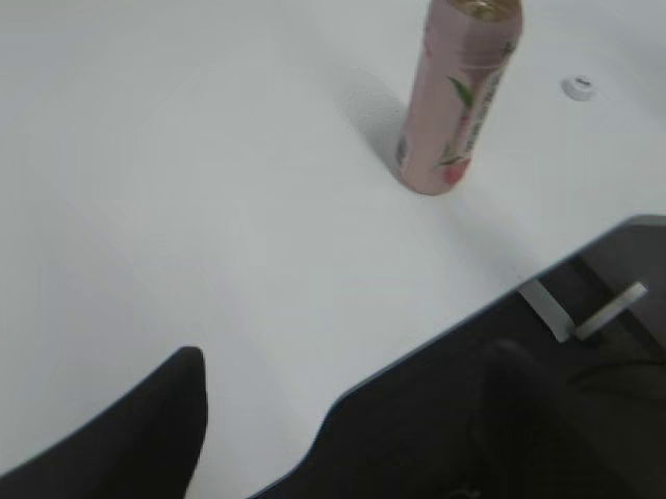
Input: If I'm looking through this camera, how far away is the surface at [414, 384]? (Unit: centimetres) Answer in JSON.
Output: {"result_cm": 115.0}
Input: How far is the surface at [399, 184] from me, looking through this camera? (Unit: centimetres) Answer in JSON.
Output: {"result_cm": 43.4}
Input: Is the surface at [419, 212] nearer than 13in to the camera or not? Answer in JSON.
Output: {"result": false}
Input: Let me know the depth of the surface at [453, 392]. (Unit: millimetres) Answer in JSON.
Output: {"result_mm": 1145}
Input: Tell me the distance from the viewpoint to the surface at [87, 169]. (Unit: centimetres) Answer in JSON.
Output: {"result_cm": 42.1}
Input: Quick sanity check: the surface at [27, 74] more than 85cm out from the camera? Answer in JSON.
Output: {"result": false}
